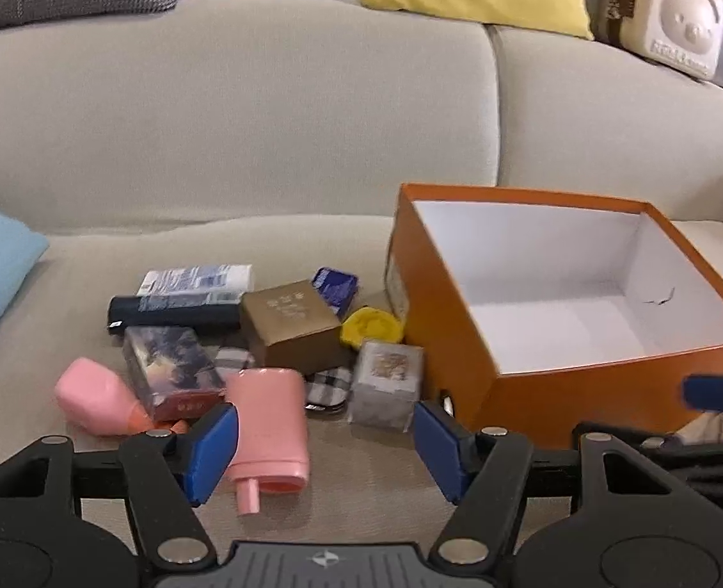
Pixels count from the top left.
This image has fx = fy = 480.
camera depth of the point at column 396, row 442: 319 millimeters
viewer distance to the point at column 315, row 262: 482 millimeters
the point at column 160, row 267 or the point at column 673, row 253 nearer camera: the point at column 673, row 253
